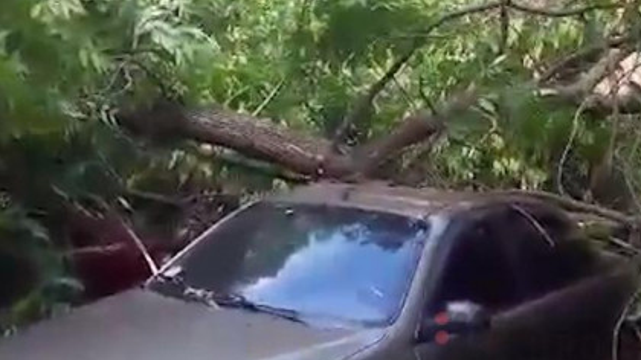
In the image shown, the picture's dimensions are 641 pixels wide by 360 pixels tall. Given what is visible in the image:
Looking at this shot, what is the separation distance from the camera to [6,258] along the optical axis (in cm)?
699

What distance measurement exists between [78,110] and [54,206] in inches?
28.6

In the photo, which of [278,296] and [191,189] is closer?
[278,296]

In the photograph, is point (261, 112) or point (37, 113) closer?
point (37, 113)

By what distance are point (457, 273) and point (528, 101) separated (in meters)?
1.32

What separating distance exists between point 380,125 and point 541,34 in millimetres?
1231

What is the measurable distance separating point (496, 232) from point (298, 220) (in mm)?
915

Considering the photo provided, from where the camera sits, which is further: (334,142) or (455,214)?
(334,142)

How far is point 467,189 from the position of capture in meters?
7.15

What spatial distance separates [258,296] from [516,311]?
47.5 inches

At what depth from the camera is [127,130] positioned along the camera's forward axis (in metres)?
7.39

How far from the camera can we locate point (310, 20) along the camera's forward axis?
7.63 meters

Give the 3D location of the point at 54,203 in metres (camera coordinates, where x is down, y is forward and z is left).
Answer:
(0.13, 7.17, 1.45)

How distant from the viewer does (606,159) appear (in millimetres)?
6706

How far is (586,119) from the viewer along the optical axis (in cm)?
672

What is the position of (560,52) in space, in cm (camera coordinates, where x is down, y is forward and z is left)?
(-67, 694, -126)

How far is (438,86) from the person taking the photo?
24.7 feet

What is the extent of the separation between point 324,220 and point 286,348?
3.52 ft

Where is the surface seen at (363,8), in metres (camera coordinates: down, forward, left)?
(-0.94, 7.28, -0.24)

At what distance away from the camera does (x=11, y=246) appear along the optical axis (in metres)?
6.96

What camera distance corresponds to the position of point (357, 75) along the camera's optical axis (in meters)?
7.68
